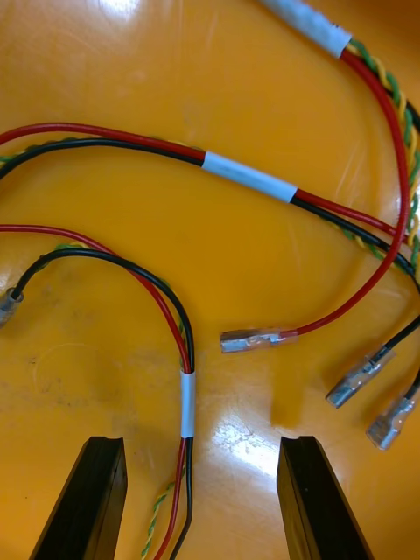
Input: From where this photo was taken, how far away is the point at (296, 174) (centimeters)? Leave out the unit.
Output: 8.5
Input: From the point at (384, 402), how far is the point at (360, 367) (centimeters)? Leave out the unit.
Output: 1.7
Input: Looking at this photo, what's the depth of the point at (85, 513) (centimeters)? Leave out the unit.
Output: 7.6
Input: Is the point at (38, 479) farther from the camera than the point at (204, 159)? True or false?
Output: true
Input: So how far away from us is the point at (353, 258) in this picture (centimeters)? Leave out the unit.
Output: 9.1
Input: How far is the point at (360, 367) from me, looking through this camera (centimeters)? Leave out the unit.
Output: 9.9
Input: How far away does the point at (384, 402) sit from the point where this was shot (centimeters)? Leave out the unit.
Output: 10.5
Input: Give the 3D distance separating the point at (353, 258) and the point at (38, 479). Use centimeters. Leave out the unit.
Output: 13.6
